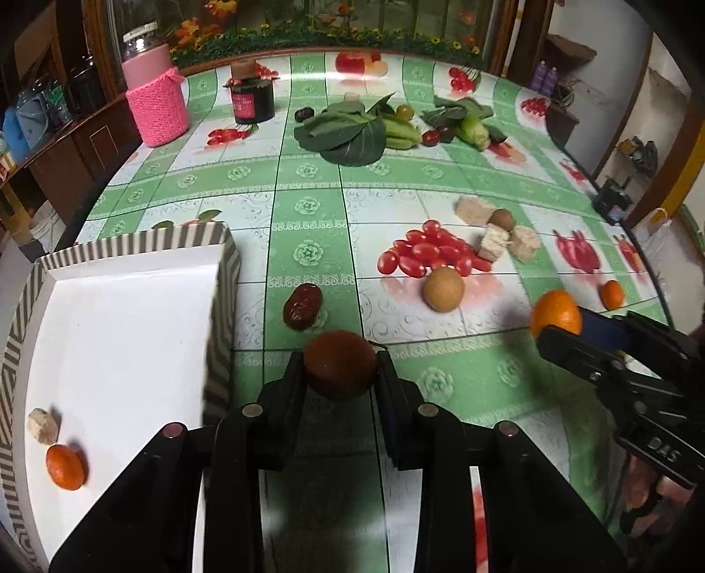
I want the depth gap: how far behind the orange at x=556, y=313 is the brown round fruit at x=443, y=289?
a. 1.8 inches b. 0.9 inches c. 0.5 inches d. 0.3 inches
a
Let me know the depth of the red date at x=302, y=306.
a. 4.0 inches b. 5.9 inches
b
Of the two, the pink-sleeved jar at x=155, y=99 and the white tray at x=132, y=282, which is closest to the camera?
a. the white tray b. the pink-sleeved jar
a
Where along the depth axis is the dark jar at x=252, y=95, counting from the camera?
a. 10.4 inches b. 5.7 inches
a
